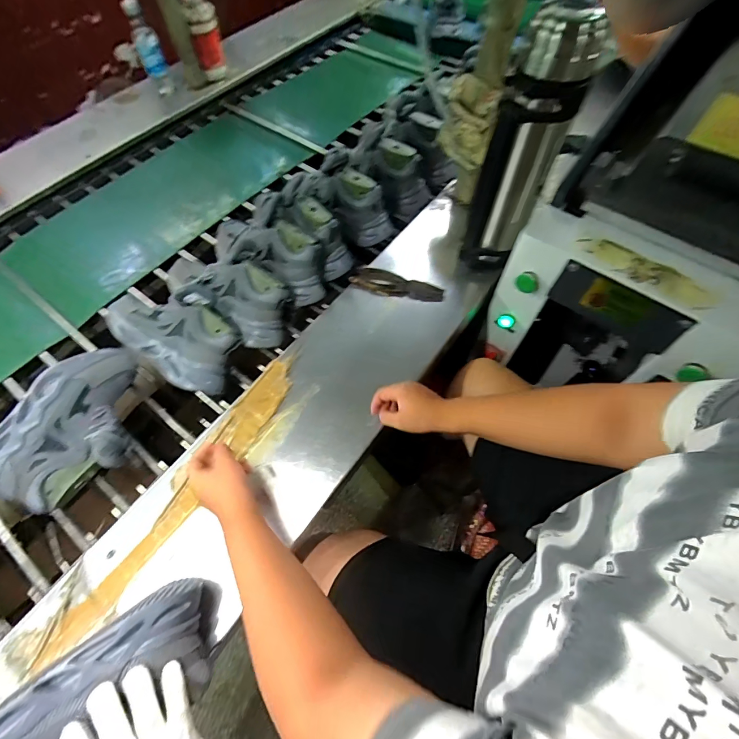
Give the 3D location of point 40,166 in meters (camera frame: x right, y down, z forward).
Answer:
(-0.920, -0.569, 1.050)

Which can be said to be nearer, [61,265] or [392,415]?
[392,415]

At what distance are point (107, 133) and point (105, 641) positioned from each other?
1.363 metres

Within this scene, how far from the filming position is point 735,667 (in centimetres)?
15.5

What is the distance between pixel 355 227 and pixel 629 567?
2.698 feet

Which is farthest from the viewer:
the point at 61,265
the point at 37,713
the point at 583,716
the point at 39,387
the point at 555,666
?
the point at 61,265

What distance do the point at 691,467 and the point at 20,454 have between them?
2.736 feet

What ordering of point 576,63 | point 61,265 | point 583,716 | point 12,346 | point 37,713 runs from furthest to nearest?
point 61,265
point 12,346
point 576,63
point 37,713
point 583,716

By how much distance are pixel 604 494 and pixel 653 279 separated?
17.17 inches

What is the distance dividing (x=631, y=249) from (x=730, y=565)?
599mm

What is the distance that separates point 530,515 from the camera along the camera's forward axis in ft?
1.812

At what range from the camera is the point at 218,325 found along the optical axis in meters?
0.700

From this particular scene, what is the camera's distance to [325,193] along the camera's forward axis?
85.5cm

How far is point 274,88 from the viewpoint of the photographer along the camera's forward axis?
1411 mm

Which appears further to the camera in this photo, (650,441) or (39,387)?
(39,387)

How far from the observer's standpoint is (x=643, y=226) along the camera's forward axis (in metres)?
0.636

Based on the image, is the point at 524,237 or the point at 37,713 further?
the point at 524,237

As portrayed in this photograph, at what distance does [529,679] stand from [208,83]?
5.646ft

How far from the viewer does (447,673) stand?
1.426 feet

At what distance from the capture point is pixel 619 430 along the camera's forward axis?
1.383ft

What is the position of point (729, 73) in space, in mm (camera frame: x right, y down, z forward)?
(631, -519, 659)

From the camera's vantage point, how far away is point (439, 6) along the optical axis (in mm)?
1429

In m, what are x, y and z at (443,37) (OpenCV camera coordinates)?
(0.298, -1.338, 1.512)
